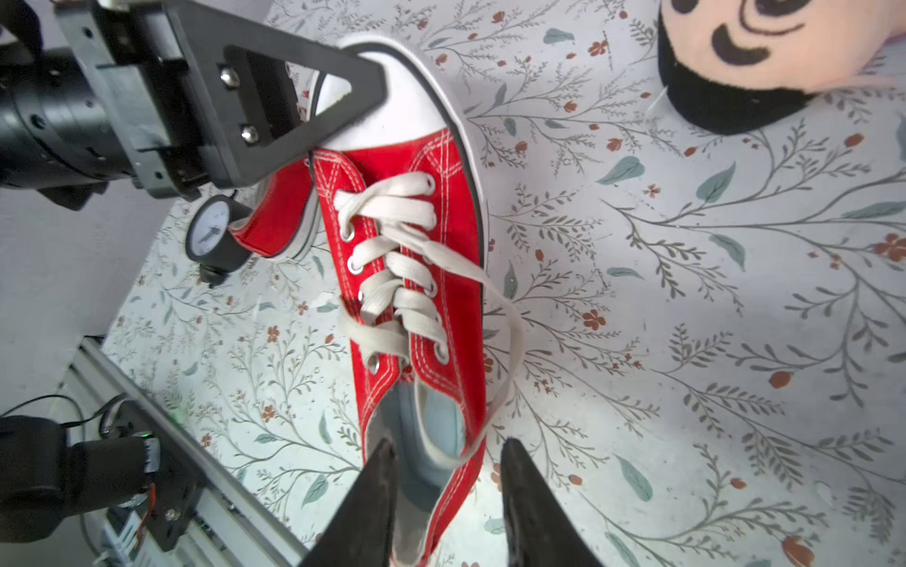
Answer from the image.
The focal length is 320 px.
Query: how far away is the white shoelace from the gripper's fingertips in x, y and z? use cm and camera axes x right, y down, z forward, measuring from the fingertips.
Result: [-3.0, -8.3, 5.0]
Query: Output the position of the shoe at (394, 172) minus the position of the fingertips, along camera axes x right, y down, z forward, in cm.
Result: [-2.7, -9.9, 6.1]
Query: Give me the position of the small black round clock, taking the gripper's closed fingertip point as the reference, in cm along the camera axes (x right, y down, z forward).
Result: [-28.5, -8.5, 28.5]
